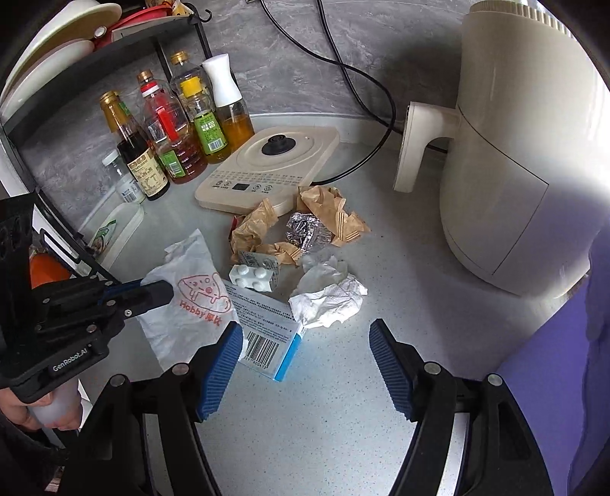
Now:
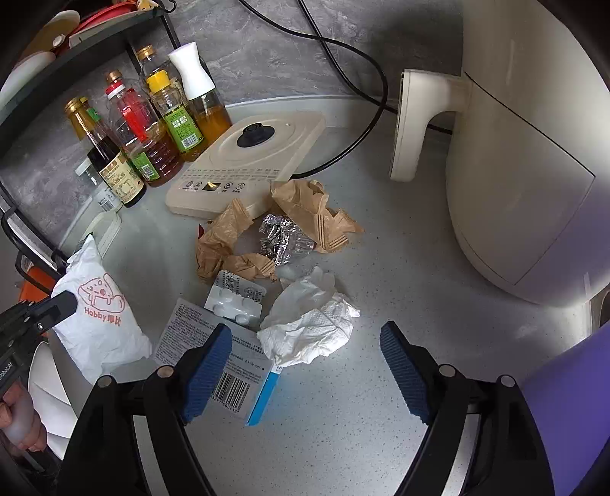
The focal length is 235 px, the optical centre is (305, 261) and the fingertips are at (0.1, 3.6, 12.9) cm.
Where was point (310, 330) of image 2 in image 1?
[330, 299]
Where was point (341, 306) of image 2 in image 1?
[353, 283]
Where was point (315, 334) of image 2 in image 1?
[334, 302]
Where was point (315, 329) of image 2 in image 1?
[334, 298]
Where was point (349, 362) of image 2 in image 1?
[358, 330]
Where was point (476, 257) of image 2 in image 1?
[461, 252]
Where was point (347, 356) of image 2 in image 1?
[357, 326]
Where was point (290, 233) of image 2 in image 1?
[314, 227]
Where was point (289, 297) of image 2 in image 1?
[313, 276]
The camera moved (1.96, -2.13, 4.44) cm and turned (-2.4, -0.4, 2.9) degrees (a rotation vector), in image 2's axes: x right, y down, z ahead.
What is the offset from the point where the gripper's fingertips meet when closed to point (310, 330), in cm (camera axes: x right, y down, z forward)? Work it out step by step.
Match in image 1: (330, 299)
Lens distortion: small
Without the rotation = (330, 299) rotated by (2.4, 0.4, -2.9) degrees = (333, 288)
Parallax in y = 288 - 330 = -42 px
Pixels from centre = 288 - 261 = 27 px
Depth = (focal length · move down - pixels from centre · move ahead) / parallax = (235 · (-2.13) - 27 · 4.44) / (-42) = (-500.55 - 119.88) / (-42) = -620.43 / (-42) = 14.8 cm
Right of the camera ≈ 0.3 cm
Down from the camera ≈ 4.5 cm
Offset = (right, down, depth) - fingertips = (0.3, 4.5, 14.8) - (0.1, 3.6, 12.9) = (0.2, 0.9, 1.9) cm
Would the fingertips close on that exact spot? no
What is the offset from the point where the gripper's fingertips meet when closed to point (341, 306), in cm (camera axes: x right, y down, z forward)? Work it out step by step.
Match in image 1: (353, 283)
Lens distortion: small
Without the rotation = (353, 283) rotated by (2.4, 0.4, -2.9) degrees = (355, 271)
Parallax in y = 271 - 306 = -35 px
Pixels from centre = 271 - 261 = 10 px
Depth = (focal length · move down - pixels from centre · move ahead) / parallax = (235 · (-2.13) - 10 · 4.44) / (-35) = (-500.55 - 44.4) / (-35) = -544.95 / (-35) = 15.6 cm
Right of the camera = (x - centre x) · depth / focal length = (341 - 305) · 15.6 / 235 = 2.4 cm
Down from the camera = (y - centre y) · depth / focal length = (306 - 261) · 15.6 / 235 = 3.0 cm
Offset = (right, down, depth) - fingertips = (2.4, 3.0, 15.6) - (0.1, 3.6, 12.9) = (2.3, -0.6, 2.7) cm
Would the fingertips close on that exact spot? no
